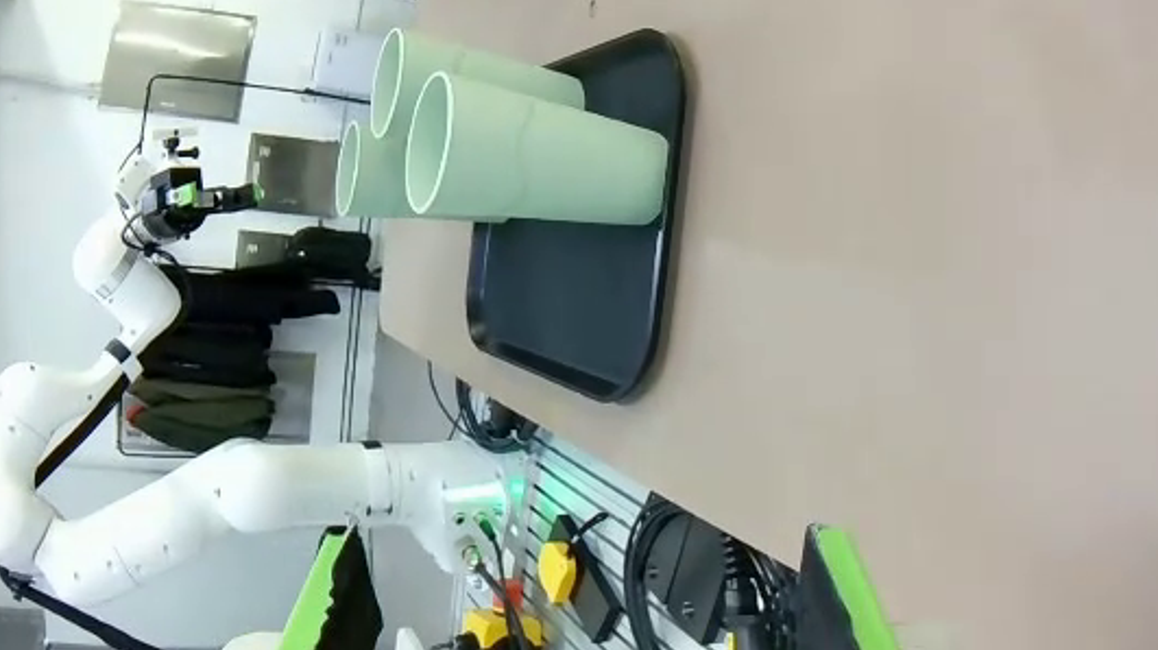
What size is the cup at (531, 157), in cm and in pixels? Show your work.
Real size ≈ 16.9 cm
Edge pixels: (407, 140), (664, 177)
Size in the image = √((664 - 407)² + (177 - 140)²) = 260 px
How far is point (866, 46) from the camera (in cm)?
36.6
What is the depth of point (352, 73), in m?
3.982
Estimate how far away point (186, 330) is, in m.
3.702
